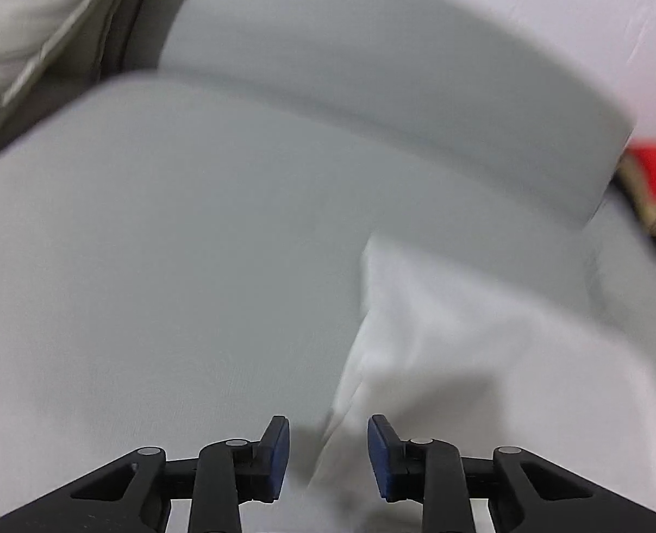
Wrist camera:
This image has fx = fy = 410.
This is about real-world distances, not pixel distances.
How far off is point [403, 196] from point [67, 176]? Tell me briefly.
40.9 cm or so.

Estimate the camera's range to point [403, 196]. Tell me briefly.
Approximately 51.0 cm.

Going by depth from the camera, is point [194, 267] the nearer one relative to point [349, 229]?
yep

